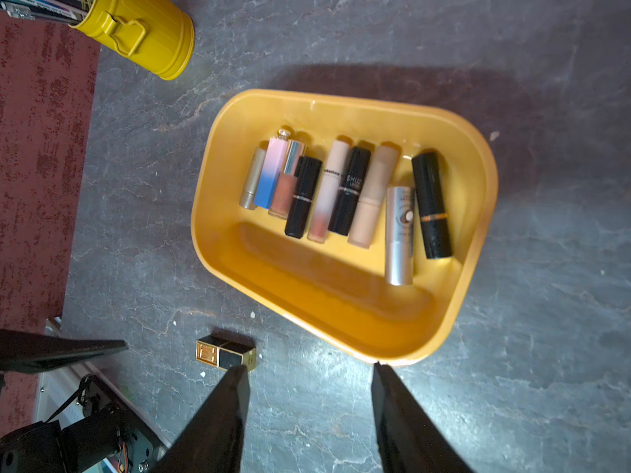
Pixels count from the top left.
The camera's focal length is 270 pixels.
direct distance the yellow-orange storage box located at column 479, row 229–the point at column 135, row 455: 21.0 inches
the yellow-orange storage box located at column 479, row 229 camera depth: 6.2 inches
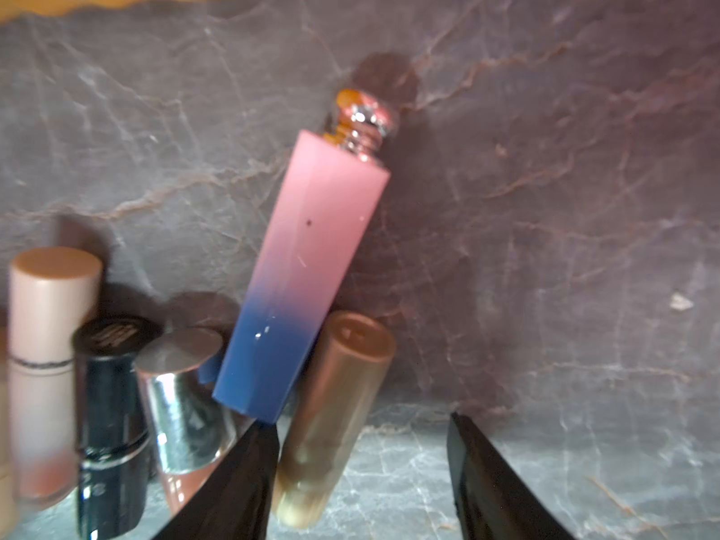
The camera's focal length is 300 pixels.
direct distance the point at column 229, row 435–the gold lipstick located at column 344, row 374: 1.9 inches
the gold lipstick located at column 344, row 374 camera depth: 3.1 inches
